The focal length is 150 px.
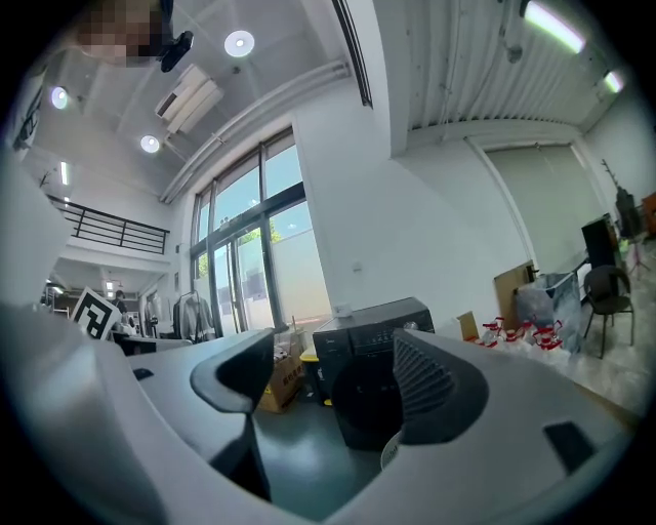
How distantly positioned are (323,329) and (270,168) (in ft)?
10.791

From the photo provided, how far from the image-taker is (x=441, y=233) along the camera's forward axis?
1381 millimetres

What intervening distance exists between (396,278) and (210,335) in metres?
3.656

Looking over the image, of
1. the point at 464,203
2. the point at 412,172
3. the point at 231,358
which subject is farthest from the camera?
the point at 412,172

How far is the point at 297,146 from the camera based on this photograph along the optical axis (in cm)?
218.0

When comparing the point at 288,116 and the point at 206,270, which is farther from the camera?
the point at 206,270

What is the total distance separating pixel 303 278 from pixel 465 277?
1973 mm

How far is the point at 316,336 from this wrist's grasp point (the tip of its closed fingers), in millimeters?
753

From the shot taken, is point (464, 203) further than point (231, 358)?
Yes

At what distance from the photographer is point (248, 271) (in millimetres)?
2594

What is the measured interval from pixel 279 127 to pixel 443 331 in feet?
15.088

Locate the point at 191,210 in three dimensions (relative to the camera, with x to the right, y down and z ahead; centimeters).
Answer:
(-424.8, -140.9, 363.7)

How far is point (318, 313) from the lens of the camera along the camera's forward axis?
204.6 cm

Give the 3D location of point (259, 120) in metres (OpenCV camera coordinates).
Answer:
(-1.663, -3.188, 2.710)

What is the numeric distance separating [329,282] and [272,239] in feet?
4.594

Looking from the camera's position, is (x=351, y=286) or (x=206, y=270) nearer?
(x=351, y=286)

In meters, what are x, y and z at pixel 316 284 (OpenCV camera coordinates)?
(-0.207, 0.380, 2.110)

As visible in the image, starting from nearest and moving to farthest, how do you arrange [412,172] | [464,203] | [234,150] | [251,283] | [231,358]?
[231,358], [464,203], [412,172], [251,283], [234,150]

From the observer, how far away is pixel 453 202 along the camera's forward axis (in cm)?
136.7

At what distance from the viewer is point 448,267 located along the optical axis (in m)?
1.316

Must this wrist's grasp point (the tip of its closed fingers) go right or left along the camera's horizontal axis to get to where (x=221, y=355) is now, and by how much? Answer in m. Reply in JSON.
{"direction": "left", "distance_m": 0.039}

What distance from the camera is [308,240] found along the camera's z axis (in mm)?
2259

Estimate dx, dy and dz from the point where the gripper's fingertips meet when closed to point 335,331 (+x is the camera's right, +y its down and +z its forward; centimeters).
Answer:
(2.9, 32.0, 62.0)

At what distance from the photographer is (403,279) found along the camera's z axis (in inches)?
57.04

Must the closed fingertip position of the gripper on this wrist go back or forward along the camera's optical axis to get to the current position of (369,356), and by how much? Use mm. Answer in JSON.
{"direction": "forward", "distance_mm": 539}

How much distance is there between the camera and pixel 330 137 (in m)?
1.985

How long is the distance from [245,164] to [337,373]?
444.5 centimetres
